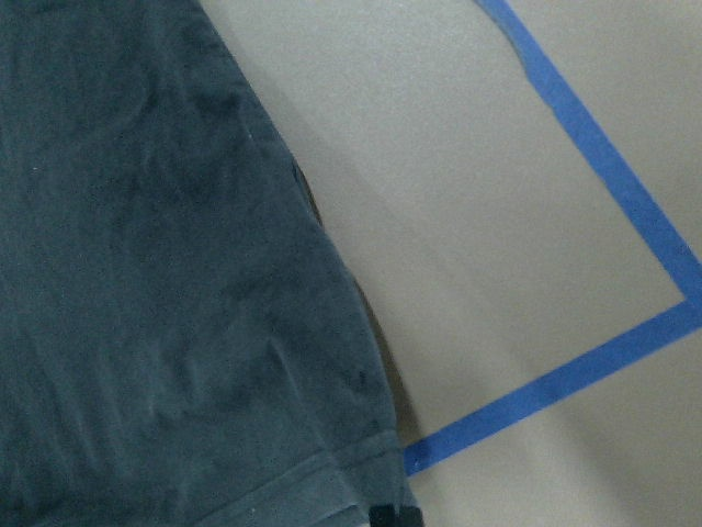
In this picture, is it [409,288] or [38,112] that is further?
[38,112]

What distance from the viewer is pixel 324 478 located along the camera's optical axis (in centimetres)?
19.7

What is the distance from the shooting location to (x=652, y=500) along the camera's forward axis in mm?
166

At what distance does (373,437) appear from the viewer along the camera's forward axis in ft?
0.600

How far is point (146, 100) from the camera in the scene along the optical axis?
240 mm

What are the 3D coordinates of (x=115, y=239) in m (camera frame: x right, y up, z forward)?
(-0.112, 0.010, 0.239)

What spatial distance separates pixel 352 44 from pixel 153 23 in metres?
0.102

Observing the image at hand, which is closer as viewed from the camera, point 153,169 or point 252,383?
point 252,383

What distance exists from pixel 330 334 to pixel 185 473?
0.094 m

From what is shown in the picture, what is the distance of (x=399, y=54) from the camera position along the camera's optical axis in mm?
205

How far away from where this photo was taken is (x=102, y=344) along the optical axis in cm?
23.8

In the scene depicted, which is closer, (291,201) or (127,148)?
(291,201)

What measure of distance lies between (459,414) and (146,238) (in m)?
0.157

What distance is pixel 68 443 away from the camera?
240mm

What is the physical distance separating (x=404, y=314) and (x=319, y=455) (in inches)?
2.53

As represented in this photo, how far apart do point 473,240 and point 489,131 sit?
0.138 feet

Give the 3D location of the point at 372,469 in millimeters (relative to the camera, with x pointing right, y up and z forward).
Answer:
(7, -73, 179)

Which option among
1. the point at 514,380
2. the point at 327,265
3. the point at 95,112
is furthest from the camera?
the point at 95,112

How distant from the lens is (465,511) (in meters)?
0.184

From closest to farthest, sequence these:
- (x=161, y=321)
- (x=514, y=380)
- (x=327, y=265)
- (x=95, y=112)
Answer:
(x=514, y=380) → (x=327, y=265) → (x=161, y=321) → (x=95, y=112)

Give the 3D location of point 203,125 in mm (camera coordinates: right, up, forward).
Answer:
(-66, 61, 226)

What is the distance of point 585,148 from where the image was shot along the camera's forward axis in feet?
0.593

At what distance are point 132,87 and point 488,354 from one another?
0.203 m
